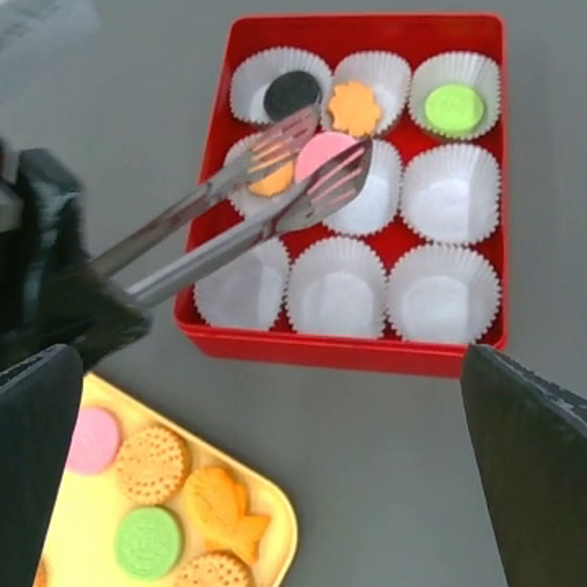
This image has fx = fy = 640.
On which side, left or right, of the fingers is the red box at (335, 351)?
right
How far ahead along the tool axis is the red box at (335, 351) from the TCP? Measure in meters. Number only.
0.132
